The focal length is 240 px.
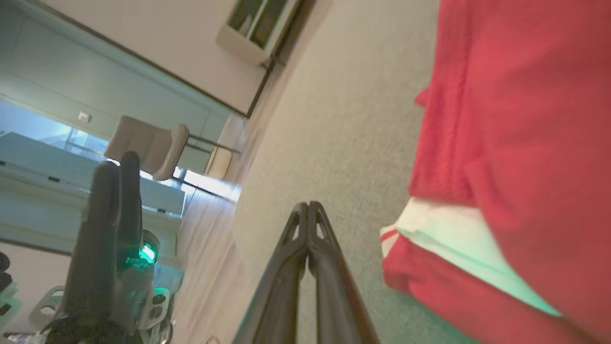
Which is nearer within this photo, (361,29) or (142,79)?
(361,29)

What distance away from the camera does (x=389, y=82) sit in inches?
7.47

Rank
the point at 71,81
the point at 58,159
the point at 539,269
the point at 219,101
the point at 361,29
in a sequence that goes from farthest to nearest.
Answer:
1. the point at 58,159
2. the point at 71,81
3. the point at 219,101
4. the point at 361,29
5. the point at 539,269

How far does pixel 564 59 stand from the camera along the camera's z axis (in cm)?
7.0

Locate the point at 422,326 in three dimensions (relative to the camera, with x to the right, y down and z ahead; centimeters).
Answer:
(5.8, 6.8, 11.5)

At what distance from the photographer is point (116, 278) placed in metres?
0.125

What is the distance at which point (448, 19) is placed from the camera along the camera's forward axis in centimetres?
11.1

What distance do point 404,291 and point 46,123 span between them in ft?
12.918

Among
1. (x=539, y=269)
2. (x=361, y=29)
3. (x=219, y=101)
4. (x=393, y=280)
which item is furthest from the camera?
(x=219, y=101)

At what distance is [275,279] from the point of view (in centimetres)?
6.5

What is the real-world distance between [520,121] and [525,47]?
0.029 meters

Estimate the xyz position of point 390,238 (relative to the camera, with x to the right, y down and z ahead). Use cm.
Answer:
(4.4, 2.5, 12.3)

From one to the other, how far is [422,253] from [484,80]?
7.8cm

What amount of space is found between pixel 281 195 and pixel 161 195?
3.581 m

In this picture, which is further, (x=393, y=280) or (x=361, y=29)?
(x=361, y=29)

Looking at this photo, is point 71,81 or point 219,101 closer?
point 219,101

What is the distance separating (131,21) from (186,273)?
6.777 ft

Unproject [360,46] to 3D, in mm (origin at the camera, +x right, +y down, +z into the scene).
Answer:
(60, -158, 254)

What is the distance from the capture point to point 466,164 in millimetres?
95

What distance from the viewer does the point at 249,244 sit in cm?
34.8

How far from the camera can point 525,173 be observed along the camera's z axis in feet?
0.240

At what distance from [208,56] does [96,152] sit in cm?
214.0

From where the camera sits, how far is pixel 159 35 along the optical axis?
5.509 ft
